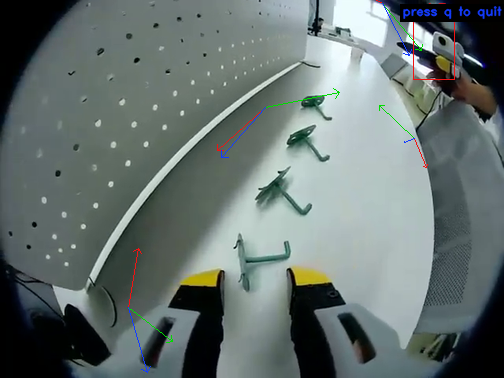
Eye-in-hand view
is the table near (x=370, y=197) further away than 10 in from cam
No
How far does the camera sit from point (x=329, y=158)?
7 in
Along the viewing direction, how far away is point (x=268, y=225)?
6 in
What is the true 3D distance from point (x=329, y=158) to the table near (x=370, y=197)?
3 in
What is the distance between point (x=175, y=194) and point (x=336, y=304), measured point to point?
7 in
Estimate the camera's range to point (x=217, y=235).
5 in
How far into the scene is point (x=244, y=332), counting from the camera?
4 in
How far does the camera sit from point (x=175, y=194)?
6 in
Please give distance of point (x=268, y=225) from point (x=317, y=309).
4 in
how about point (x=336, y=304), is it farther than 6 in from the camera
No
